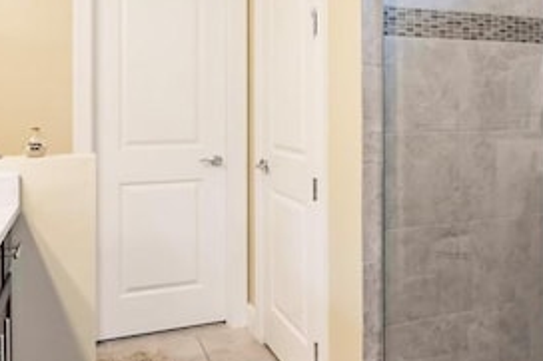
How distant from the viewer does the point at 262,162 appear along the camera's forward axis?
9.37 feet

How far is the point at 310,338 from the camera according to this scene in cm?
234

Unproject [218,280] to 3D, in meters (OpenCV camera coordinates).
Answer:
(-0.26, 0.52, 3.20)

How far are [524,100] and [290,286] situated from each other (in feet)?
4.31

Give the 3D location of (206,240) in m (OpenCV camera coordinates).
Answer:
(-0.32, 0.30, 3.15)

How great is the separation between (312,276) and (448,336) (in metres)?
0.61

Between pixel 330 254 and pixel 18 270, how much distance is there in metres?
1.01

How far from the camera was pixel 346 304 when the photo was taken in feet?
6.57

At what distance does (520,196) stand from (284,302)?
1.26m

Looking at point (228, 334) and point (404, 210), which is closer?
point (404, 210)

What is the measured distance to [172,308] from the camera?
10.3 ft

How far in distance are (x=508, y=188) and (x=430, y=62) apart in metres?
0.47

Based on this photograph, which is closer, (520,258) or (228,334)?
(520,258)

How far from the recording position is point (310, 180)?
2.25 meters

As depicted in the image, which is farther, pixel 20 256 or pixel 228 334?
pixel 228 334

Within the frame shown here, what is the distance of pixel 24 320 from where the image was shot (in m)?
1.94

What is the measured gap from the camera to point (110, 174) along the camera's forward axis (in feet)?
9.75

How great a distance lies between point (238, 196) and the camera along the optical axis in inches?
123

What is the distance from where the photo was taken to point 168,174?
10.0 ft

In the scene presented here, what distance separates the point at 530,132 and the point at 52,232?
1.53 m

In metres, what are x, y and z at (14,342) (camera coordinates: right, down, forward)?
(-0.77, 0.48, 1.94)
